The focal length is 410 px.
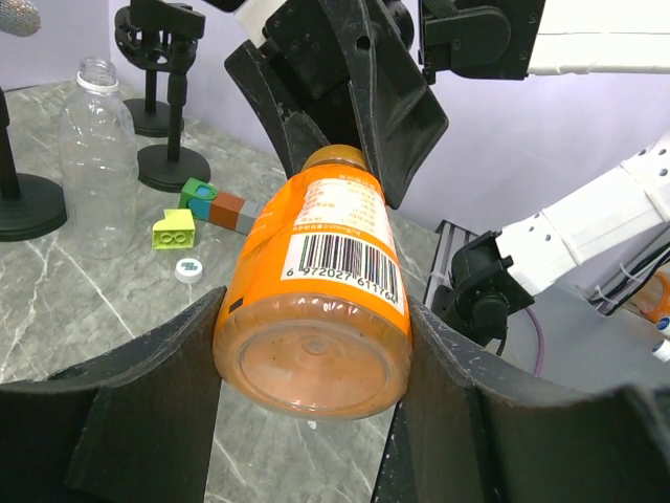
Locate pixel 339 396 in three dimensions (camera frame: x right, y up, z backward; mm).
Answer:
(2, -45, -129)

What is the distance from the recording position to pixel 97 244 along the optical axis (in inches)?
17.44

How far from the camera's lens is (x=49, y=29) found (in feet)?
2.184

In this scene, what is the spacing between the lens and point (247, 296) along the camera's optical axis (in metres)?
0.113

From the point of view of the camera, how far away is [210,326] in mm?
119

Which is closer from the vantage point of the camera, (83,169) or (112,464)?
(112,464)

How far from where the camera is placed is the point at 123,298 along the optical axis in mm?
425

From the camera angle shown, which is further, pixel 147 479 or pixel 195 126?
pixel 195 126

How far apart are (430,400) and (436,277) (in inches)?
20.91

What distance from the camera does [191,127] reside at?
0.726 m

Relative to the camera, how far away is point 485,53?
257 millimetres

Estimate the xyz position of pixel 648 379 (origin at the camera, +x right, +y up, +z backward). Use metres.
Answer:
(0.460, -0.183, -0.591)

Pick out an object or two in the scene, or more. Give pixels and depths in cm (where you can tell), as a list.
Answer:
- yellow-green block (175, 231): 48.6 cm
- cap (337, 157)
- marbled table (63, 314): 39.1 cm
- small white disc (188, 270): 46.8 cm

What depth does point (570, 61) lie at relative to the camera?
0.915ft

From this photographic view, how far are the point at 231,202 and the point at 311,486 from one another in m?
0.352

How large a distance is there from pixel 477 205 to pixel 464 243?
0.229 ft

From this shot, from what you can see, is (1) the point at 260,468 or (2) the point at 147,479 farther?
(1) the point at 260,468

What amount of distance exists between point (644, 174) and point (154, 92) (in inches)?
26.66
